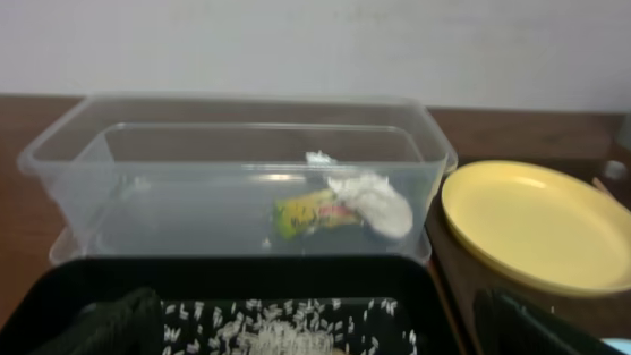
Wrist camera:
Query: How far does the spot at (424, 163) lie from the point of view of this shot?
Result: 26.2 cm
Query: In terms of depth, which comes first from the camera: the spot at (374, 295) or the spot at (560, 169)?
Result: the spot at (374, 295)
Query: How far back from the lens is the spot at (198, 113)?
Result: 36.5 cm
